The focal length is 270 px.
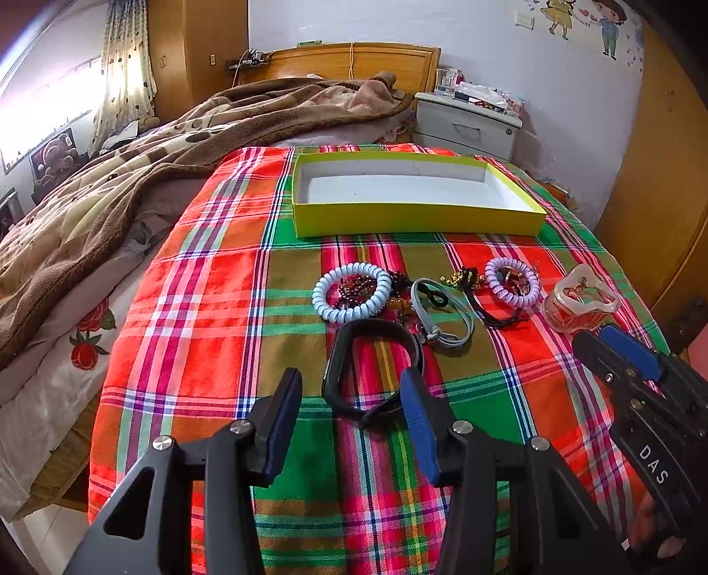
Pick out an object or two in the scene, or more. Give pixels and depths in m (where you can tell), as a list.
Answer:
- lilac coil band (511, 283)
- grey cord (443, 319)
- black bangle (372, 367)
- pale blue coil band (352, 299)
- empty yellow box (416, 219): 0.235 m
- brown blanket (133, 177): 0.450 m

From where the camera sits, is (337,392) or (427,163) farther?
(427,163)

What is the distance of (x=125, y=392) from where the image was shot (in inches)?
4.97

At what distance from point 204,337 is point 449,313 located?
170mm

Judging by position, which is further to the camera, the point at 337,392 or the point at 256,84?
the point at 256,84

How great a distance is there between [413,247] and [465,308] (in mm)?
75

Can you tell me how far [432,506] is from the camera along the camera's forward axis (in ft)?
0.34

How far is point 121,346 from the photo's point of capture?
0.493ft

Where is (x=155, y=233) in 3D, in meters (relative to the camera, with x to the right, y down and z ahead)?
(-0.355, -0.128, 0.392)

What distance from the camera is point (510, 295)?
18.1cm

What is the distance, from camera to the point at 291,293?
0.630 ft

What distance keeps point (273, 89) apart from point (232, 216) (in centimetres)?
132.8

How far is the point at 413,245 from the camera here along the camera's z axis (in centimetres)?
23.1

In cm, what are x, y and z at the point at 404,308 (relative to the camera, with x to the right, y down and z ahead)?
(3.6, 0.3, 17.6)

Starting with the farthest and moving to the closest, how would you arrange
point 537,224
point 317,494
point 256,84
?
point 256,84
point 537,224
point 317,494

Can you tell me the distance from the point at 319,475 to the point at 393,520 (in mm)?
44

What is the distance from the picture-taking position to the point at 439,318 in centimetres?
18.1

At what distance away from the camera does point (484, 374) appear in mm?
152
